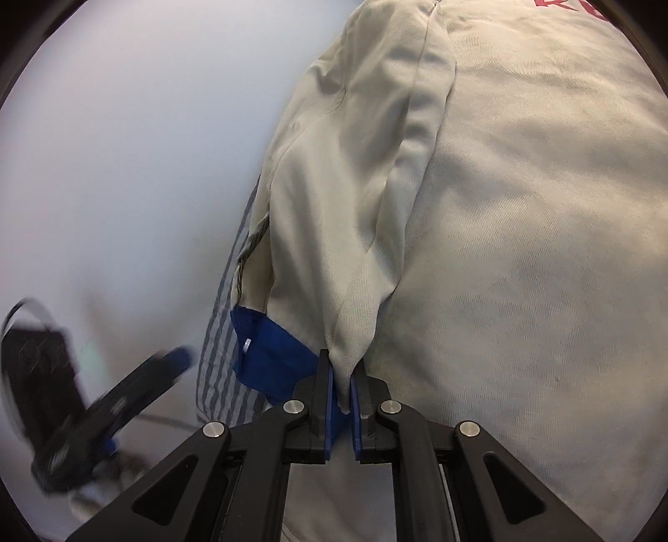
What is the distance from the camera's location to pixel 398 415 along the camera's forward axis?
0.261 ft

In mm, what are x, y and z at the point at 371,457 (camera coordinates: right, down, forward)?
(12, 56, 70)

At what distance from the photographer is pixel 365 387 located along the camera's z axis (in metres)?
0.101

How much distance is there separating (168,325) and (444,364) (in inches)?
14.26

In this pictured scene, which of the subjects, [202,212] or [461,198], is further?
[202,212]

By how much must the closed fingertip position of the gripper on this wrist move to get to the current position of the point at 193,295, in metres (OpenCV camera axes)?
(-0.206, -0.024, 0.205)

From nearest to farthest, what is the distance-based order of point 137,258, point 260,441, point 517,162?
1. point 260,441
2. point 517,162
3. point 137,258

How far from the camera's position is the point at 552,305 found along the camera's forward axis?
7.7 centimetres

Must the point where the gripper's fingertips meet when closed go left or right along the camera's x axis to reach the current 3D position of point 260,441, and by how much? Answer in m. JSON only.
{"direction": "left", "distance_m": 0.024}

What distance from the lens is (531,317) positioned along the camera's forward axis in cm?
8.5

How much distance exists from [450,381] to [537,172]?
0.109 metres

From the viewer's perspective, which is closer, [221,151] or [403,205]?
[403,205]

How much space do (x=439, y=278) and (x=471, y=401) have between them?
0.061 meters

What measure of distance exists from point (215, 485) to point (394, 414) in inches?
2.48

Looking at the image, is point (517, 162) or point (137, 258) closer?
point (517, 162)

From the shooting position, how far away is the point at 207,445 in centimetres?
6.2

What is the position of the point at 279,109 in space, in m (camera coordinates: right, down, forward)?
(-0.088, -0.279, 0.327)

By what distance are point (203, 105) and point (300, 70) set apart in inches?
7.10

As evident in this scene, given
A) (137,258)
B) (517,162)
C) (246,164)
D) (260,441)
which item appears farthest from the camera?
(246,164)

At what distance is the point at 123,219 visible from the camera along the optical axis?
23.9 centimetres

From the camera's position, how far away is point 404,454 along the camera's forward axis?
0.061m

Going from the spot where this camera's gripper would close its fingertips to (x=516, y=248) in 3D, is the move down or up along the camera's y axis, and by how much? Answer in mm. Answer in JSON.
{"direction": "up", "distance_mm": 53}

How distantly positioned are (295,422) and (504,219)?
121 mm

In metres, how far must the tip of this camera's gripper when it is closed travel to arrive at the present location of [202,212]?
0.294

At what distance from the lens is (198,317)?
345 millimetres

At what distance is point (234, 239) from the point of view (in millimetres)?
354

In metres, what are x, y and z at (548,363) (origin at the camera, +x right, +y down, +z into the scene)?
(0.086, 0.031, 0.074)
